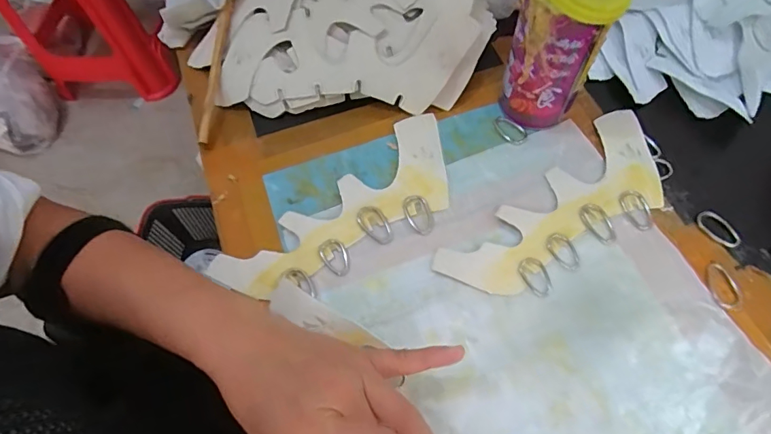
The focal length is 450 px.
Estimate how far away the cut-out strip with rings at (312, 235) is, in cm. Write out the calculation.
Edges: (216, 281), (435, 117)
Physical size ≈ 21.9 cm
Apparent size = √((435 − 216)² + (281 − 117)²) = 274 px
Depth = focal length × physical size ÷ apparent size = 450 × 21.9 ÷ 274 = 36.0 cm
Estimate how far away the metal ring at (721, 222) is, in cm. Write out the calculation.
Edges: (699, 213), (738, 246)
Physical size ≈ 3.9 cm
Apparent size = √((738 − 699)² + (246 − 213)²) = 51 px
Depth = focal length × physical size ÷ apparent size = 450 × 3.9 ÷ 51 = 34.4 cm
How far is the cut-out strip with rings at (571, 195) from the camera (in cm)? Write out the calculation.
Edges: (442, 274), (635, 114)
Physical size ≈ 19.8 cm
Apparent size = √((635 − 442)² + (274 − 114)²) = 251 px
Depth = focal length × physical size ÷ apparent size = 450 × 19.8 ÷ 251 = 35.5 cm
